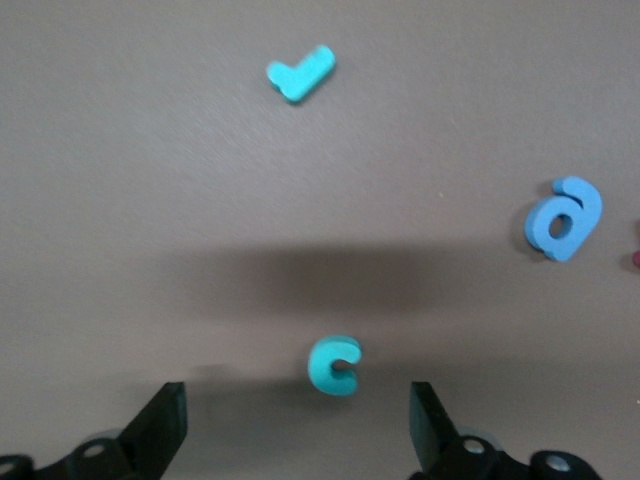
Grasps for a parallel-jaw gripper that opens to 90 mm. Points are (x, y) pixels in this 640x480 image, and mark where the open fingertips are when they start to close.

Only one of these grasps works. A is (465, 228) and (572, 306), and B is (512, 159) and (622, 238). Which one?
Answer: B

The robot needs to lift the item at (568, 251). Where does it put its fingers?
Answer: [[516, 185], [597, 246]]

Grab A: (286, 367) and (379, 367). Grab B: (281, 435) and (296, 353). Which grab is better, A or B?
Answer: A

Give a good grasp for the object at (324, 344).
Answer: [[284, 360], [381, 364]]

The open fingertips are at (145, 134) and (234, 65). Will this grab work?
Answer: No

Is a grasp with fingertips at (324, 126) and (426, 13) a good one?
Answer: No

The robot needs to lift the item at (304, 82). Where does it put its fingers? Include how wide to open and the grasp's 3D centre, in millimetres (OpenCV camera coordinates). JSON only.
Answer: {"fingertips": [[288, 33], [318, 125]], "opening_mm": 38, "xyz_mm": [-8, -67, 157]}

